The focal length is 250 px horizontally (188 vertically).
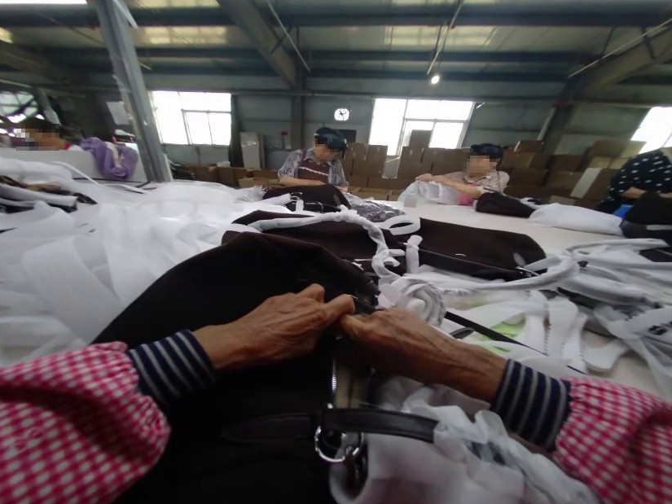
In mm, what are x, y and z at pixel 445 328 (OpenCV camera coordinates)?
(163, 148, 377)

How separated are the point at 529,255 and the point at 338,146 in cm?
135.4

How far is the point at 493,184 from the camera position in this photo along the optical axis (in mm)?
1579

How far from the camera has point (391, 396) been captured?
25.6cm

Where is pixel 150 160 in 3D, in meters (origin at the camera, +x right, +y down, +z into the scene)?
(-0.918, -0.602, 1.251)

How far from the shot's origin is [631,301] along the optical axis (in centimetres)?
39.4

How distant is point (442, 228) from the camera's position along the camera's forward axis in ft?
2.187

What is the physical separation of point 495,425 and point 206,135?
830.3 centimetres

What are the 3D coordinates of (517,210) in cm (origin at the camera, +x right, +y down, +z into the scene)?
(92.7, -28.1, 129.5)

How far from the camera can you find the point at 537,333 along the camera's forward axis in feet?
1.213

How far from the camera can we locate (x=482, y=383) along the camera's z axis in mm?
207

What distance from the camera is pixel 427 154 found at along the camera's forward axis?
15.444 feet

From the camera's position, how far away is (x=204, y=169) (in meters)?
6.382

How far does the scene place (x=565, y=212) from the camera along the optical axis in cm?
121.6
